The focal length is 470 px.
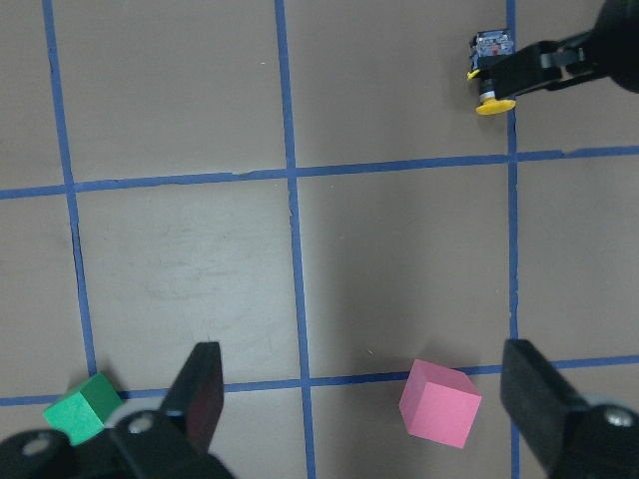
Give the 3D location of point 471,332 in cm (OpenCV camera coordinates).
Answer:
(16.2, 10.7, 52.4)

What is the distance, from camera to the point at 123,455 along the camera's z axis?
0.294 feet

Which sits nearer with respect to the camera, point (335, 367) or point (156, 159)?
point (156, 159)

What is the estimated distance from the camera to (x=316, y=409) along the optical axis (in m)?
0.53

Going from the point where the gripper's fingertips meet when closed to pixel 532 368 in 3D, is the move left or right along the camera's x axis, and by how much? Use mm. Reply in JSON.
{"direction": "right", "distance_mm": 43}

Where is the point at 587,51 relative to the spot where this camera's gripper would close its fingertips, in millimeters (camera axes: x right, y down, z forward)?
(178, -175, 180)

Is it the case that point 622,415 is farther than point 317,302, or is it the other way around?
point 317,302

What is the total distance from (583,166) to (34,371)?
647 mm

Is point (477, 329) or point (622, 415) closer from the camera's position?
point (622, 415)

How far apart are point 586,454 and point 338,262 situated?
0.43m

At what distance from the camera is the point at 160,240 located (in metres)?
0.51

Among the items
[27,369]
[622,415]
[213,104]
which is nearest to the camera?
[622,415]

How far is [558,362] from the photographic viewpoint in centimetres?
53.0

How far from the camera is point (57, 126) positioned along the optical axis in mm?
489

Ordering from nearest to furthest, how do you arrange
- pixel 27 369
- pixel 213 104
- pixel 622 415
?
pixel 622 415 → pixel 213 104 → pixel 27 369

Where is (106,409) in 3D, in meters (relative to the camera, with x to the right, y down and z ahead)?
(-0.236, 0.183, 0.497)

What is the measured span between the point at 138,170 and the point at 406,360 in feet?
1.18

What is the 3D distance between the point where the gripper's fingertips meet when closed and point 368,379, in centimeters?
39.1

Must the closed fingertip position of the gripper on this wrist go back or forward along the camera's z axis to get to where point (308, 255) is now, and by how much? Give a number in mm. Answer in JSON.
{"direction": "forward", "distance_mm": 351}

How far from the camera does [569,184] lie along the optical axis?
505 millimetres

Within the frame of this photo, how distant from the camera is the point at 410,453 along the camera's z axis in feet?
1.77

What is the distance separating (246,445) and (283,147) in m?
0.34

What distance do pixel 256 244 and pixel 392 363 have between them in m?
0.20

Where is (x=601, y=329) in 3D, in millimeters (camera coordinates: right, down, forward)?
(309, 104, 526)

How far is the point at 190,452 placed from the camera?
85 millimetres

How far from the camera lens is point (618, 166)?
1.652 feet

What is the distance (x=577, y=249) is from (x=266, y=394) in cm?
38.3
